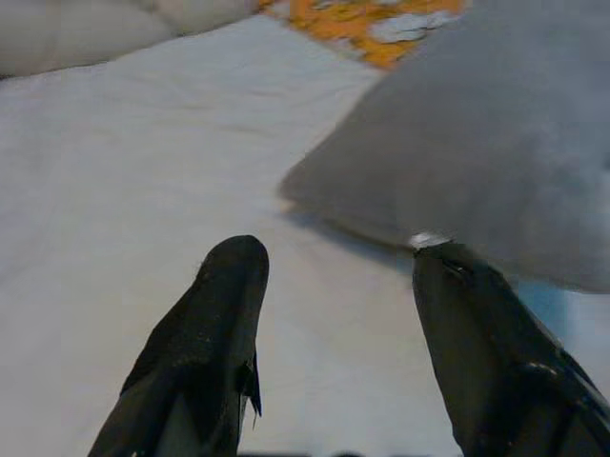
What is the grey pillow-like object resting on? The pale, sheet-like surface
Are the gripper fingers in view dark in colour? Yes, both gripper fingers are dark.
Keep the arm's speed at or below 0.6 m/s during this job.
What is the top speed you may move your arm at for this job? The arm may move at up to 0.6 m/s.
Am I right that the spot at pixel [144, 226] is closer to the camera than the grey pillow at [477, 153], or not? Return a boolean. False
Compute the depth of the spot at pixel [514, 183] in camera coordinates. 10.1 inches
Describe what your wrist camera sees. Two dark gripper fingers reach over a pale, sheet-like surface with a grey pillow-like object at the upper right, a patch of orange and white pattern at the top, and something pale and padded at the top left.
